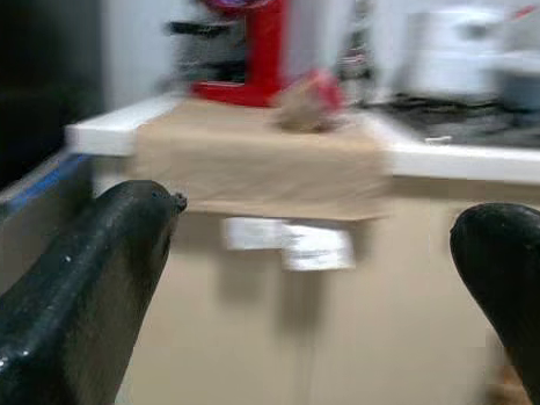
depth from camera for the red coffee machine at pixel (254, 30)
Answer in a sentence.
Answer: Along the camera's viewing axis, the red coffee machine at pixel (254, 30) is 86.4 cm out.
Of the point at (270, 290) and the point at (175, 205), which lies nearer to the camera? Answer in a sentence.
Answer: In this photo, of the point at (270, 290) and the point at (175, 205), the one closer to the camera is the point at (175, 205).
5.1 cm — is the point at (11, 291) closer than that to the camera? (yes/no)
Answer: No.
